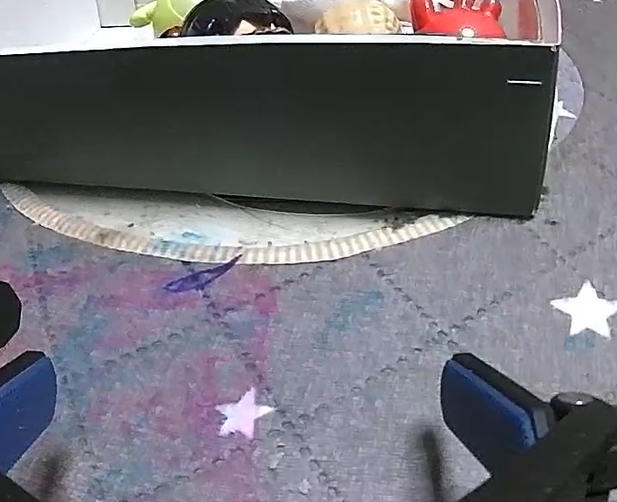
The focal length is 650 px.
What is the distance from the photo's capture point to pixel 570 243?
0.763 ft

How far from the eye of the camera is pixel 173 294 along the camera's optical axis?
22.8cm

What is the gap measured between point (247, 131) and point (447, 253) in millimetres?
87

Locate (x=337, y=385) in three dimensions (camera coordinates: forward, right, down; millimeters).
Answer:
(195, 9, 41)

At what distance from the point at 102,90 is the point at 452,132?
0.439ft

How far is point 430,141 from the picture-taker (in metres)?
0.229

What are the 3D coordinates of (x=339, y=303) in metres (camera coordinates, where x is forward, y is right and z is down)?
(0.220, 0.011, 0.018)

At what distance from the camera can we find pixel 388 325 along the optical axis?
21.0 cm

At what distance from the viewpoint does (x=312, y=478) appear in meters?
0.171

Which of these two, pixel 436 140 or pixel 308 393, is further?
pixel 436 140

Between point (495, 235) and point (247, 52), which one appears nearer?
point (247, 52)

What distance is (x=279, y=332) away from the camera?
0.211 metres

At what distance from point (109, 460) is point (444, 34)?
218mm

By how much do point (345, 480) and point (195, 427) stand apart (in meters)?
0.047

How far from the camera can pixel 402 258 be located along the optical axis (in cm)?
23.4

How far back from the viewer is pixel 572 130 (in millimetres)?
290

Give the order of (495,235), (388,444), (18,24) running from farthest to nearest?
1. (18,24)
2. (495,235)
3. (388,444)

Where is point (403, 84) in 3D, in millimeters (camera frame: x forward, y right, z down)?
(216, 33, -57)

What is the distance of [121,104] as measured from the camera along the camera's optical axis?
24.1 centimetres

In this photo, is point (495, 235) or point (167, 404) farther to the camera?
point (495, 235)

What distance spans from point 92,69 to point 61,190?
0.073 m

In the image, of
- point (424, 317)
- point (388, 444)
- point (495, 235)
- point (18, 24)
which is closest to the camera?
point (388, 444)

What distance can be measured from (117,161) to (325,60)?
0.338 feet
